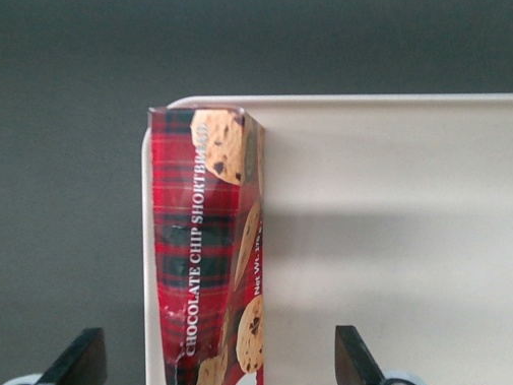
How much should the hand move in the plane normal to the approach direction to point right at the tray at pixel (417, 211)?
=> 11.8 cm to the right; 3.3 cm up
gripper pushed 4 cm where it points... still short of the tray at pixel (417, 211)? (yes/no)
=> yes
